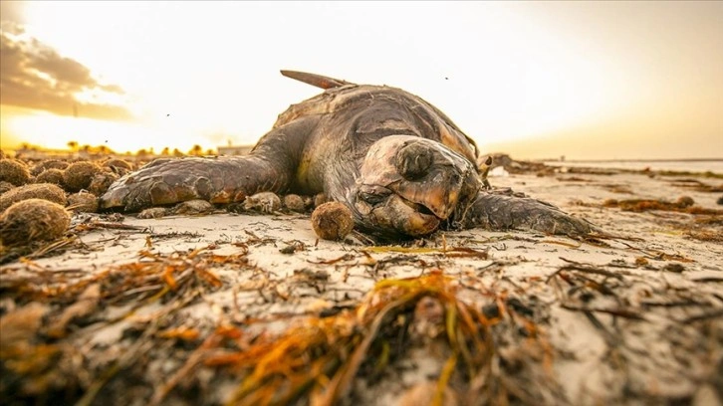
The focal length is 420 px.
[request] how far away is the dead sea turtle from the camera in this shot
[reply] about 0.626 meters
